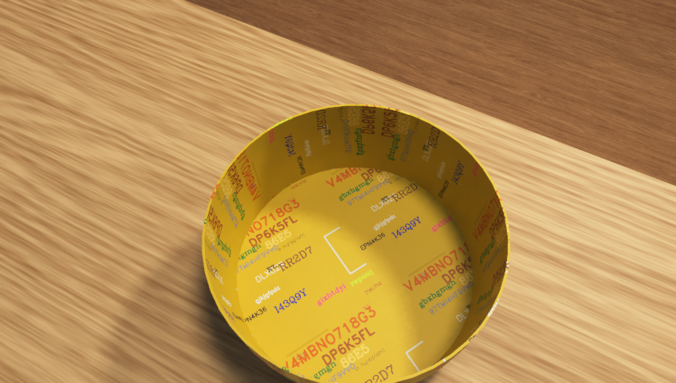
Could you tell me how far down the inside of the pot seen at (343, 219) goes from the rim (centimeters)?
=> Around 7.7 cm.
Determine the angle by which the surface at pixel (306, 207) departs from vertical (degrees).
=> Around 90°.
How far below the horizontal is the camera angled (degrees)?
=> Around 61°.
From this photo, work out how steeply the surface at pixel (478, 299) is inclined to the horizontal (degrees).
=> Around 82°.
